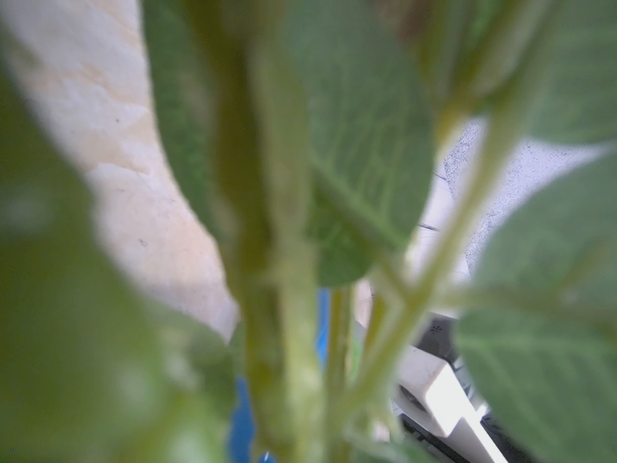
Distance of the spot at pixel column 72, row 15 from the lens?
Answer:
8.4 centimetres
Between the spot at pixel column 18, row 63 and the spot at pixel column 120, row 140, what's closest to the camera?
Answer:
the spot at pixel column 18, row 63
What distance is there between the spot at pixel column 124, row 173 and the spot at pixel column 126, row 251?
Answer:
2.5 centimetres
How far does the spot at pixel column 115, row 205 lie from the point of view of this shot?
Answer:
8.6 centimetres
